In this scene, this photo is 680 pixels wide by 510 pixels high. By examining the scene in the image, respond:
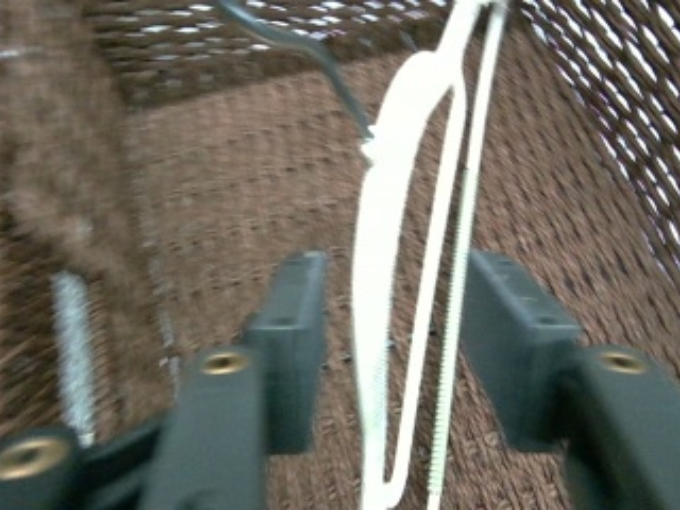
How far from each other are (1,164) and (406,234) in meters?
0.168

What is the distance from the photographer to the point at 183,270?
23.4cm

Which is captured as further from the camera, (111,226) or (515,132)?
(515,132)

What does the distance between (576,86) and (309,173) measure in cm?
16.4

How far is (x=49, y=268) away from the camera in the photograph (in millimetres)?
149

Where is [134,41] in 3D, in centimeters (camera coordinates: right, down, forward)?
(-10.3, -10.7, 23.5)

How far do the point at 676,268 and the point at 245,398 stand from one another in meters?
0.238

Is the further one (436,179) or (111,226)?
(436,179)

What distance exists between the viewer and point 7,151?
0.145 metres

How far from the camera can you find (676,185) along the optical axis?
0.686 ft

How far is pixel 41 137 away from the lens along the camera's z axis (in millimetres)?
171

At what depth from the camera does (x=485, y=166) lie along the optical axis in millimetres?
251

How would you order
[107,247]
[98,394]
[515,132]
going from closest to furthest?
[98,394]
[107,247]
[515,132]

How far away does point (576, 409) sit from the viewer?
0.065 metres

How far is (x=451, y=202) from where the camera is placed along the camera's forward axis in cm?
24.4

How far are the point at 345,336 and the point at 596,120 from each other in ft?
0.612

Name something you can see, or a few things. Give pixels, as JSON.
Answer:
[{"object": "hanger", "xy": [392, 202]}]

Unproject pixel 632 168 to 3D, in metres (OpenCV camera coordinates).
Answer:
(0.154, -0.045, 0.235)
